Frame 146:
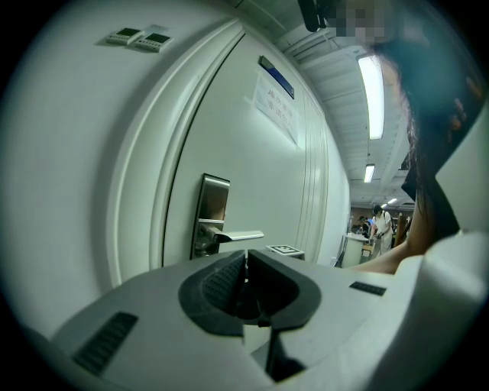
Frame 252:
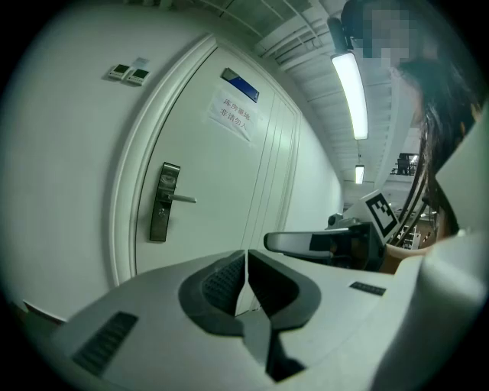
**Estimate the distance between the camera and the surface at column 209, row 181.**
21 inches.

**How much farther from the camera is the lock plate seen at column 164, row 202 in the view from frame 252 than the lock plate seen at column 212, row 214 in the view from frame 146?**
6 inches.

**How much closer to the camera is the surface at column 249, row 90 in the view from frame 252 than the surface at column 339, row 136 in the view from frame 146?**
40 inches.

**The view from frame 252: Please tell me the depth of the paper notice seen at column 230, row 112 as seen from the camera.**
23 inches.

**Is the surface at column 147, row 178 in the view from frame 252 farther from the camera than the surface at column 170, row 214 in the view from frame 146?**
Yes.

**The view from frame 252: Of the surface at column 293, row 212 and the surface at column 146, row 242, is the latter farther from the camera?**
No.

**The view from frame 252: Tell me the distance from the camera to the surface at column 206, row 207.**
21 inches.

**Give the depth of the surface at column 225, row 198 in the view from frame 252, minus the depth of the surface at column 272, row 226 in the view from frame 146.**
7 inches.

